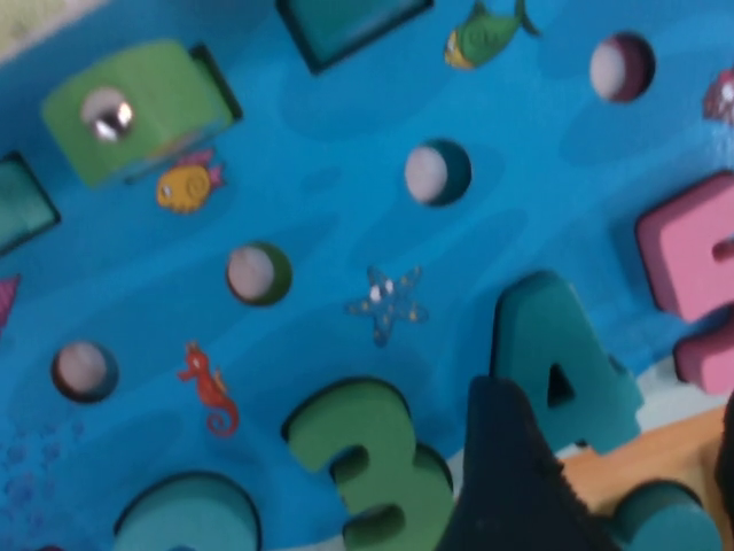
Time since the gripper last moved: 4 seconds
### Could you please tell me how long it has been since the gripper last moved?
It has been 4 seconds since the gripper last moved.

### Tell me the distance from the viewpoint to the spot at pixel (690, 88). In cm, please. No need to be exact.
13 cm

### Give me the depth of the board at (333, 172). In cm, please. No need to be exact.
12 cm

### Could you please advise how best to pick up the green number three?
Grip its sides and lift straight up.

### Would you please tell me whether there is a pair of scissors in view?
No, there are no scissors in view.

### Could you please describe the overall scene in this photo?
The photo shows a blue children's puzzle board seen from above, decorated with small sea creatures. Chunky pieces in green, teal and pink sit on it, some shaped like numbers, and there is a row of round holes with pale pegs in them. Dark gripper fingers reach in from the lower edge.

